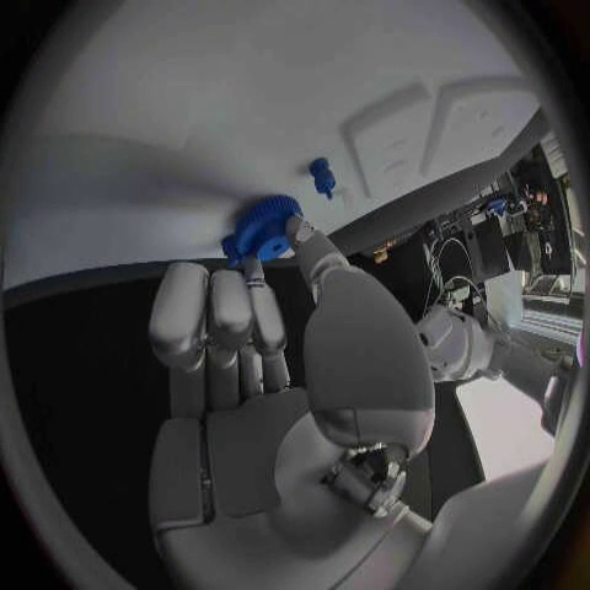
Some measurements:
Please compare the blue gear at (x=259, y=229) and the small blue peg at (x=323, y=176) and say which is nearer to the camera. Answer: The small blue peg
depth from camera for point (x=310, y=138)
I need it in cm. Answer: Approx. 7.4 cm
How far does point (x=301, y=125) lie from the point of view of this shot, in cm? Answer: Approx. 6.5 cm
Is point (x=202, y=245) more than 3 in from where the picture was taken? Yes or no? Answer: Yes
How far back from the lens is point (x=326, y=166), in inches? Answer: Approx. 3.7 in
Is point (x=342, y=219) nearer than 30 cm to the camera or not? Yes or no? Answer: Yes
